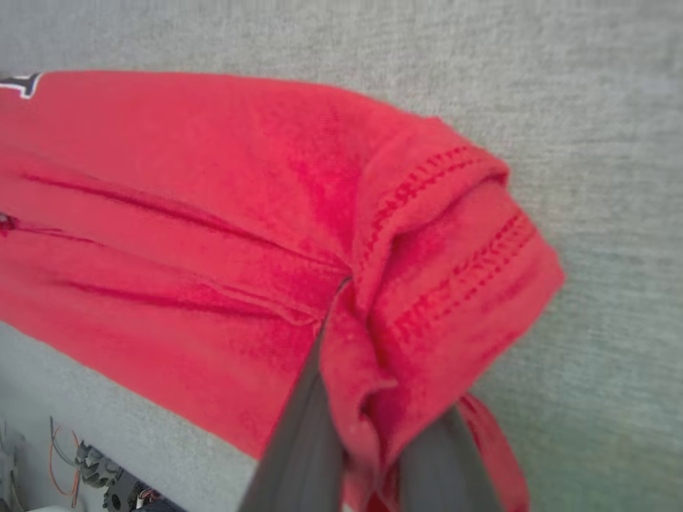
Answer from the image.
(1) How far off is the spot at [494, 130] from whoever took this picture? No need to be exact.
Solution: About 8cm from the camera.
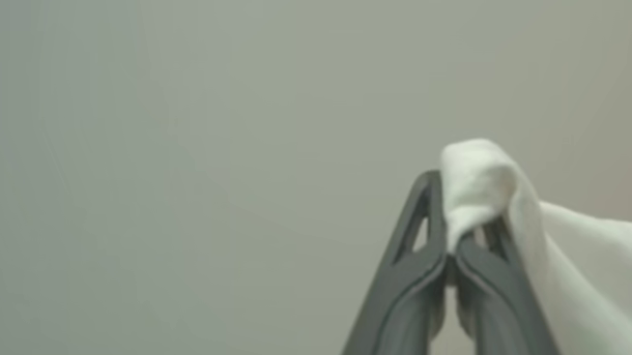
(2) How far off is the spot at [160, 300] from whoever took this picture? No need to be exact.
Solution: About 40cm from the camera.
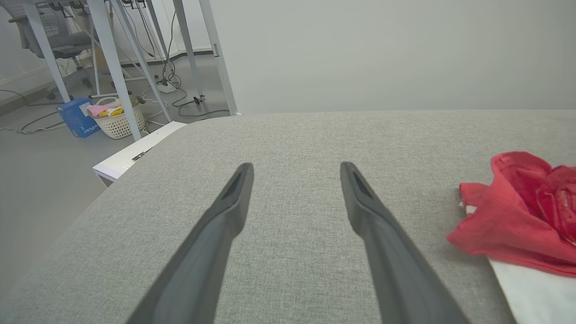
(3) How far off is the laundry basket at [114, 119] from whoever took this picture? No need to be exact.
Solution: About 120cm from the camera.
